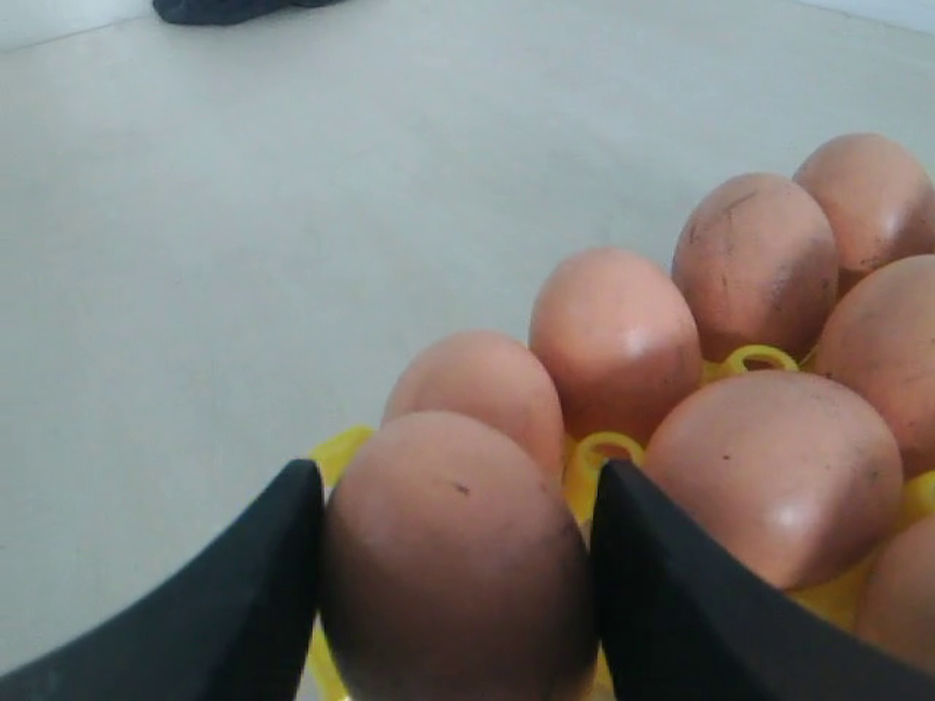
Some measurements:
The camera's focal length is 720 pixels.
For someone standing behind the camera and facing the same way, is the brown egg at pixel (456, 580) to their left or right of the orange-brown egg at pixel (754, 263)?
1. left 2. right
1. left
If the arm must grab whichever item is horizontally nearer the right edge of the image, which does it take, the orange-brown egg at pixel (754, 263) or the brown egg at pixel (456, 580)?
1. the orange-brown egg 2. the brown egg
1. the orange-brown egg
